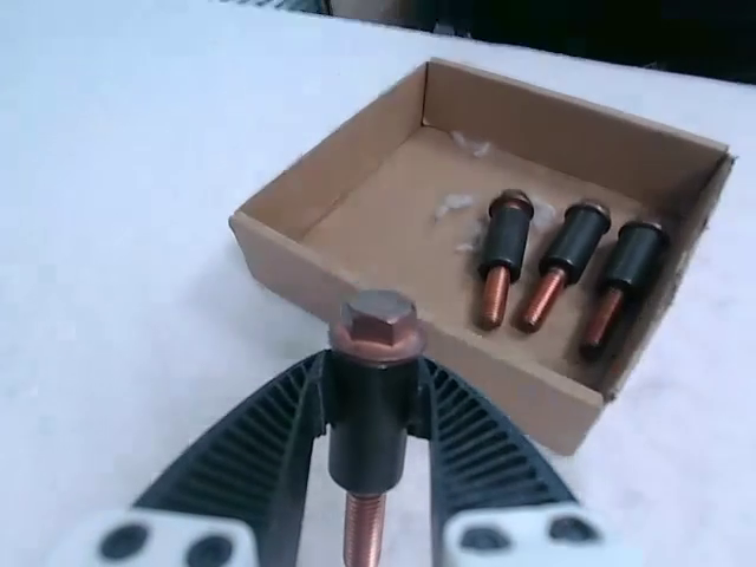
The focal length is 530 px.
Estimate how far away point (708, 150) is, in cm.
23.6
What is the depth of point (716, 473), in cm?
18.4
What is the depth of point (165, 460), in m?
0.195
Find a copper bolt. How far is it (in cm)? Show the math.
Pixel: (549, 288)
Endpoints: (527, 331), (560, 268)
Span in the image = sqrt((560 - 527)^2 + (331 - 268)^2) = 71 px
Actual span ≈ 3.1 cm
Depth = focal length * actual span / span in the image = 530 * 3.1 / 71 = 23.1 cm
